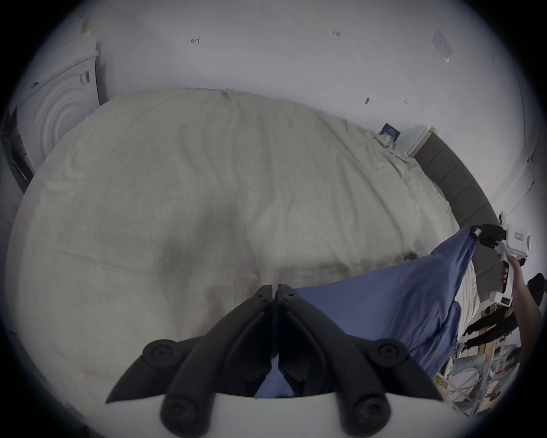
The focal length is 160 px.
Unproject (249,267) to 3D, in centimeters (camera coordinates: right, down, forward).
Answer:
(-2.9, 5.8, 19.0)

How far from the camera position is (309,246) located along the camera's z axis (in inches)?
8.96

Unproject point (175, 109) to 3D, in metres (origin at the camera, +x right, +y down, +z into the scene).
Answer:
(-0.305, -0.341, 0.366)

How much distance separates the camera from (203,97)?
46.4cm

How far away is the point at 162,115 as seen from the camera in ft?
1.098

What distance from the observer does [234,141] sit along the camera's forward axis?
0.320 meters

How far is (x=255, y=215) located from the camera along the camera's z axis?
0.231m

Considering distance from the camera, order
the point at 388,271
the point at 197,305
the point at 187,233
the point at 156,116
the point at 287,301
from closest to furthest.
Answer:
the point at 287,301 < the point at 197,305 < the point at 187,233 < the point at 388,271 < the point at 156,116

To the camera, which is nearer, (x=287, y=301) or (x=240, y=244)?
(x=287, y=301)

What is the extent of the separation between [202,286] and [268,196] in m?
0.163

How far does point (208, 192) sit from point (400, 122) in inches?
50.62

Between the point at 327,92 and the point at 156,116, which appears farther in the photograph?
the point at 327,92

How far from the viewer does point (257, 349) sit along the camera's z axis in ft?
0.222

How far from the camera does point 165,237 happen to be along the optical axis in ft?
0.581

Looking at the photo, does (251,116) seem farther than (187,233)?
Yes

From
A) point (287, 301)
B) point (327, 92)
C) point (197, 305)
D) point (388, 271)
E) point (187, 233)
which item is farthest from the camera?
point (327, 92)

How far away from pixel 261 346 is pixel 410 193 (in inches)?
27.45

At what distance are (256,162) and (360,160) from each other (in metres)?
0.359

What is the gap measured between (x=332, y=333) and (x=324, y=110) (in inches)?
39.70

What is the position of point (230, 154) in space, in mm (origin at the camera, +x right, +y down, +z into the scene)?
(-84, -127, 292)

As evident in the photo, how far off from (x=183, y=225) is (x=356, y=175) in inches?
16.08

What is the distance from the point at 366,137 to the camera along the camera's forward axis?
664 mm

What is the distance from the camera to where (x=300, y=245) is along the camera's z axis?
225 mm
